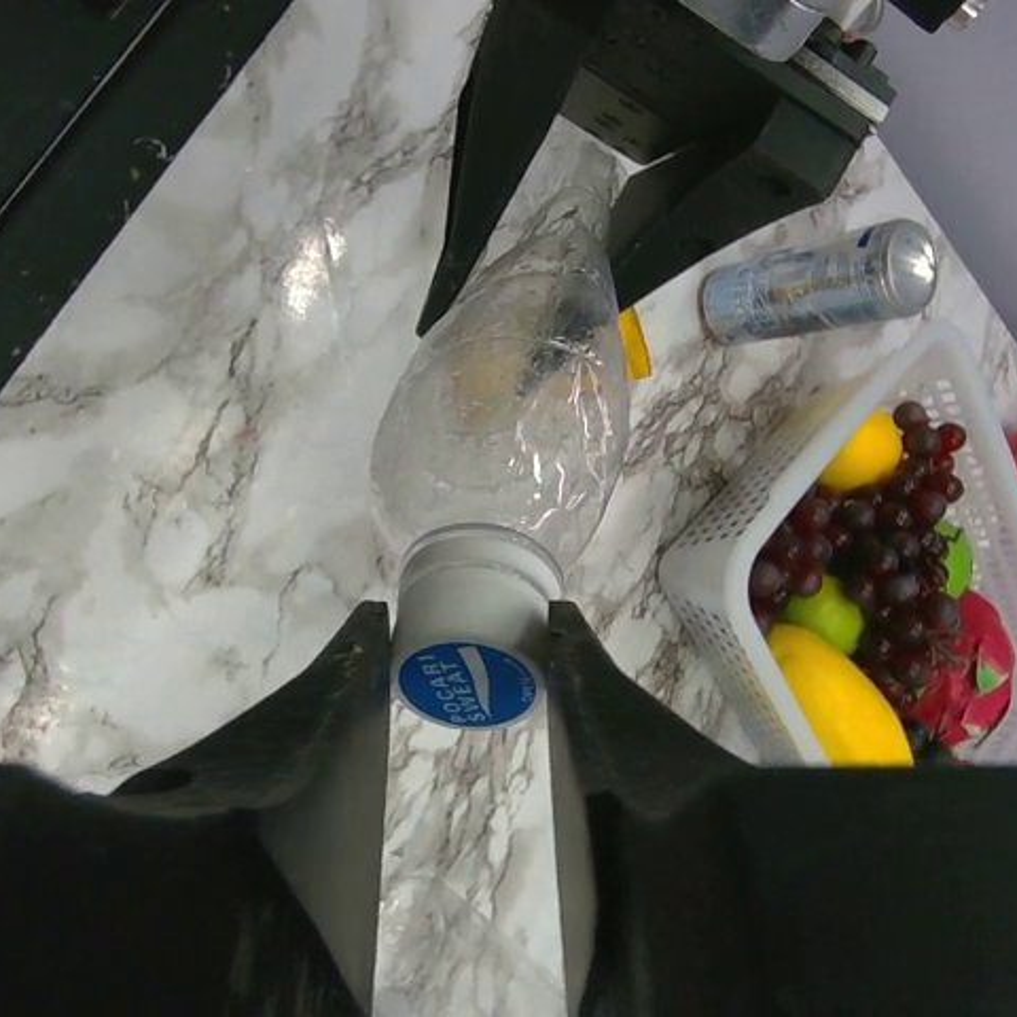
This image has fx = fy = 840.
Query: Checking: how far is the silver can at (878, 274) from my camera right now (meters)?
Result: About 0.433 meters.
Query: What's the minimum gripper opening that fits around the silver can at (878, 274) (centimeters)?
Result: About 4.8 centimeters.
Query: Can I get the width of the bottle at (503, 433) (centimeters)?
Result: About 5.2 centimeters.
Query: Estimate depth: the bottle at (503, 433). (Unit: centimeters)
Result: About 16.6 centimeters.
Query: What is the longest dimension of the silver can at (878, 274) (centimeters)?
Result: About 13.9 centimeters.
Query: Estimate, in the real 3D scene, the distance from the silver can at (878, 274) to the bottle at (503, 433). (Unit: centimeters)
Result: About 34.9 centimeters.
